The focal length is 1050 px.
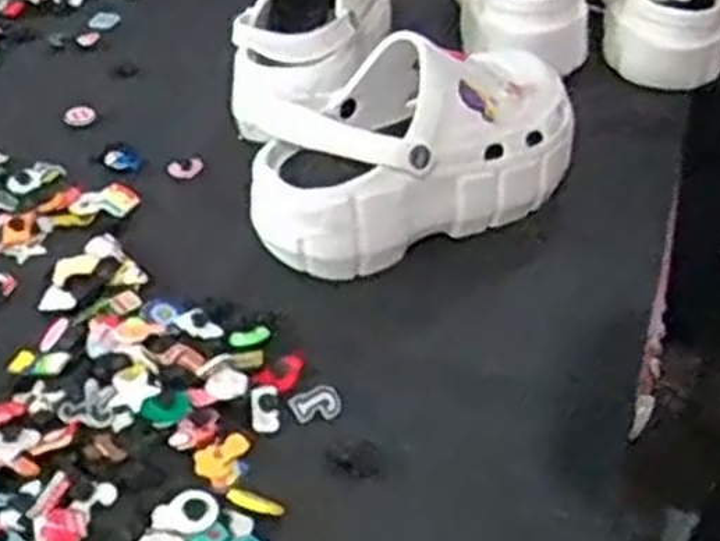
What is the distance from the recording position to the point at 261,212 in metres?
0.67

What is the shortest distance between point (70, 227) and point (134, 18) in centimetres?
36.2

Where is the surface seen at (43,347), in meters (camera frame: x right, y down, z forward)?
(-0.193, 0.047, 0.638)

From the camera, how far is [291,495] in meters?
0.54

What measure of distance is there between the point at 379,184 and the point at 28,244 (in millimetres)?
251

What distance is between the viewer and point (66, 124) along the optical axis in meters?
0.86

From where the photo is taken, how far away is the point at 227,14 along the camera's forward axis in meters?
1.05

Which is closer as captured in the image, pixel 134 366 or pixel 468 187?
pixel 134 366

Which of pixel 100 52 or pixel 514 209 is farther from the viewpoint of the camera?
pixel 100 52

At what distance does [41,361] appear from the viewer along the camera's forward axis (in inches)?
24.17

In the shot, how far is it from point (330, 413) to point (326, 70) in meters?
0.27

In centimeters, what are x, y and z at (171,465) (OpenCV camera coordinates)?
(-10.1, 10.3, 56.1)

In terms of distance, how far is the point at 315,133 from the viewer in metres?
0.66

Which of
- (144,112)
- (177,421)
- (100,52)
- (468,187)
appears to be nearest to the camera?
(177,421)

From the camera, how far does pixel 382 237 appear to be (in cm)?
67.6

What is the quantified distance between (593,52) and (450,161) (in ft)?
0.99

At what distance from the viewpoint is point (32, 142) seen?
2.748 ft

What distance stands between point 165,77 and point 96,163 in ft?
0.56

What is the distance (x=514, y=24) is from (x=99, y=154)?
35.9cm

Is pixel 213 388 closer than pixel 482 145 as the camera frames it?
Yes

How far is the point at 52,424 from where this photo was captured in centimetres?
58.1

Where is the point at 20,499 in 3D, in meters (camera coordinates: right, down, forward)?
(-0.174, 0.117, 0.538)

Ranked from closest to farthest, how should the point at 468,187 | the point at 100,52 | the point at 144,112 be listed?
the point at 468,187 < the point at 144,112 < the point at 100,52
